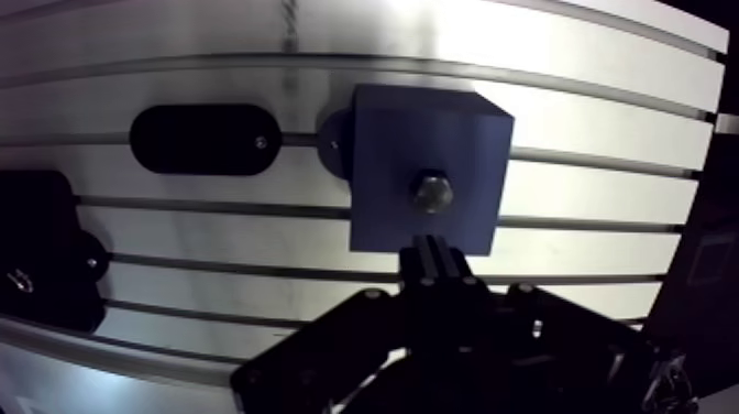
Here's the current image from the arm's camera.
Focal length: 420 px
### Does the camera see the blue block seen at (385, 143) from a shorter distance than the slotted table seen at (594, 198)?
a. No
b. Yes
b.

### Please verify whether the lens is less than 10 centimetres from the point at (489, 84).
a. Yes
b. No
b.

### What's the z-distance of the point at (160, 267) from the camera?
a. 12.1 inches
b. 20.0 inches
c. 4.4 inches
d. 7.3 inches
a.

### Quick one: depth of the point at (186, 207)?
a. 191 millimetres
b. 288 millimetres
b.

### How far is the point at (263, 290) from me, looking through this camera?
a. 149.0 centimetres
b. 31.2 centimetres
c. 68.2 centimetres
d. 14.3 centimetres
b.

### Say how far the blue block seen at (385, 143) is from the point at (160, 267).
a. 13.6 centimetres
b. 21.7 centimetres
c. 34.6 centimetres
b.

